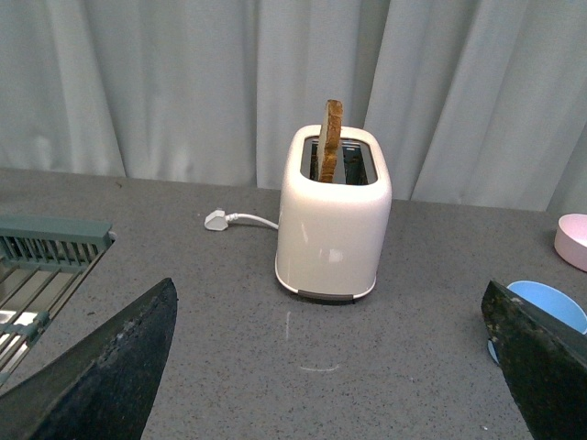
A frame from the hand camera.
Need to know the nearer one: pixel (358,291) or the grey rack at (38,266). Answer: pixel (358,291)
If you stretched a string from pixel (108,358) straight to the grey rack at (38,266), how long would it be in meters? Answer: roughly 0.644 meters
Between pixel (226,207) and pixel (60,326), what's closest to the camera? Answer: pixel (60,326)
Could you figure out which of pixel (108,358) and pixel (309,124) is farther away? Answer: pixel (309,124)
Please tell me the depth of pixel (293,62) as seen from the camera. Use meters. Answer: roughly 0.601 meters
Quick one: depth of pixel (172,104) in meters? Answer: roughly 0.663 meters
